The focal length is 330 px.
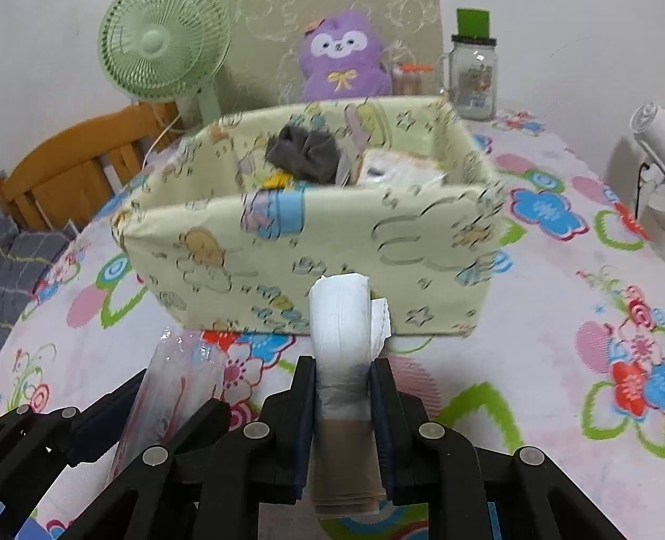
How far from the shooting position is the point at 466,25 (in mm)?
355

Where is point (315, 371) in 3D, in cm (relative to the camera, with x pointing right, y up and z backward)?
(-0.6, -3.8, -11.9)

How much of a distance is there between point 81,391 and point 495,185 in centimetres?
29.4

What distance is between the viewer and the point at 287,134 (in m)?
0.211

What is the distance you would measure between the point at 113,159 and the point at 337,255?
2.678ft

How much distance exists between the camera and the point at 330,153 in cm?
20.6

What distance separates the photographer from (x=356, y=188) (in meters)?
0.125

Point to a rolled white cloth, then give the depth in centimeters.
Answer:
(339, 325), 12.5 centimeters

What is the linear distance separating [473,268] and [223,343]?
0.157 m

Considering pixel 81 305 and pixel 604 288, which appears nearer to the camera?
pixel 604 288

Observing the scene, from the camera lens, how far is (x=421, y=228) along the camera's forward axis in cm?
12.8

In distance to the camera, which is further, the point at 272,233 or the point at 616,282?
the point at 616,282

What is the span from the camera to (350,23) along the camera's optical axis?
0.445m

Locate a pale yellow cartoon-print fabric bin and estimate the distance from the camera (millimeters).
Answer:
[345,250], 142 millimeters

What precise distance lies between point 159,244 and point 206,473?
120 mm

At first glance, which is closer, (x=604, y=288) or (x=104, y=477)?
(x=104, y=477)

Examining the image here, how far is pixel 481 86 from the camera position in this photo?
15.94 inches

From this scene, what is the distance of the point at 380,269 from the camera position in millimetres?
148

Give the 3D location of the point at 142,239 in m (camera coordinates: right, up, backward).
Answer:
(-0.095, 0.016, -0.145)
